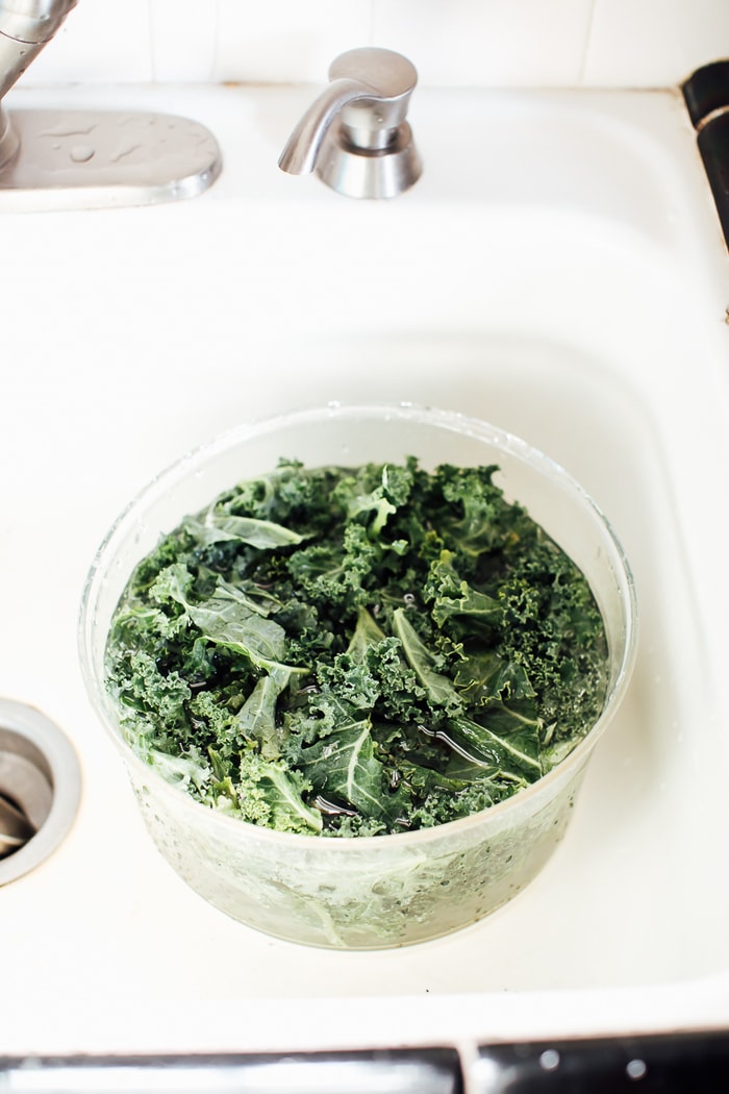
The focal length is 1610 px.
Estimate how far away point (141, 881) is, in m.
0.778
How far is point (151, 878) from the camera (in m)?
0.779
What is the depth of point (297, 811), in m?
0.675
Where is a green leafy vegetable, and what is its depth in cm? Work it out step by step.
Location: (356, 651)
Endpoints: (107, 660), (601, 638)
Apparent span = √((601 - 107)² + (660 - 638)²) = 494 px
Actual span ≈ 22.6 cm
Distance from the camera = focal length × actual span / apparent span = 1610 × 22.6 / 494 = 73.7 cm
